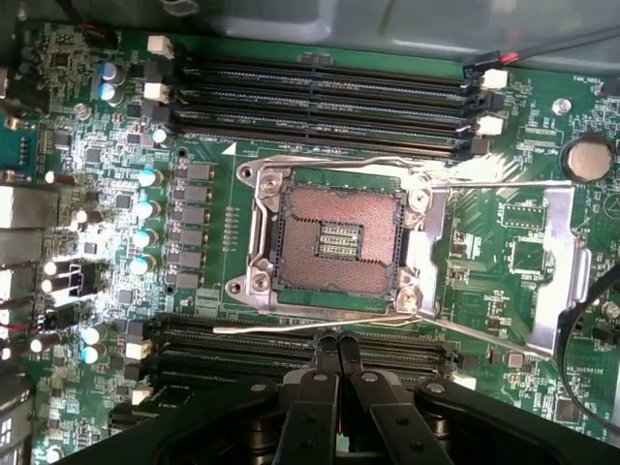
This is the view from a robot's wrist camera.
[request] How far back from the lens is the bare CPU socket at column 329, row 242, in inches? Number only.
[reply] 7.2
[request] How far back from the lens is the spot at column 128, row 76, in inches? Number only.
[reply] 7.2
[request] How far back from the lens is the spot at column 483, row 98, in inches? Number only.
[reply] 6.5
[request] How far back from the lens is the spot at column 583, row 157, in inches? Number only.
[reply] 6.9
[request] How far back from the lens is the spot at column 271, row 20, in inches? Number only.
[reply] 6.8
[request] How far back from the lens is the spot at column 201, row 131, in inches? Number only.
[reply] 7.1
